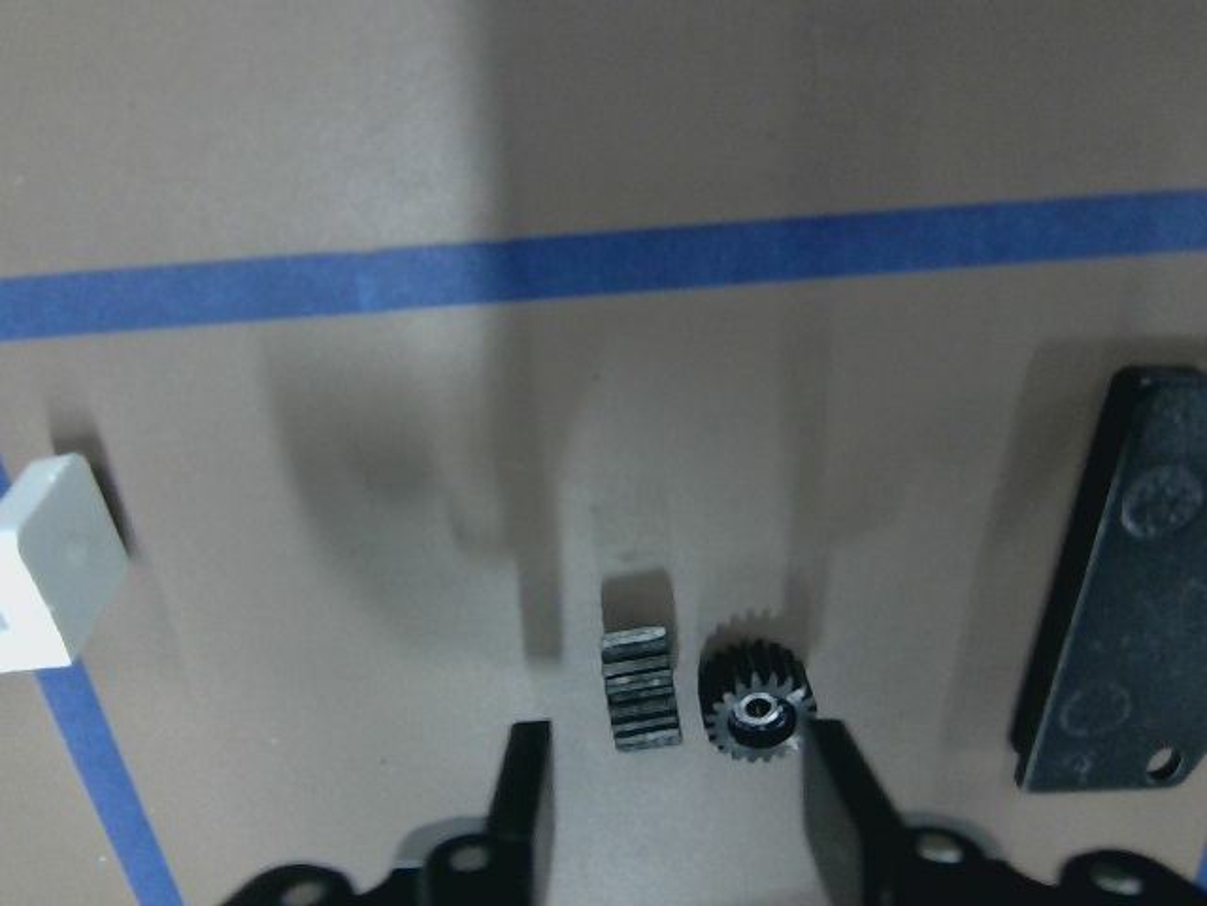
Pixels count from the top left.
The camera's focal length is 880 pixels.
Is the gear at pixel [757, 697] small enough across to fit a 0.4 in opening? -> No.
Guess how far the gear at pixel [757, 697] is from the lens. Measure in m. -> 0.170
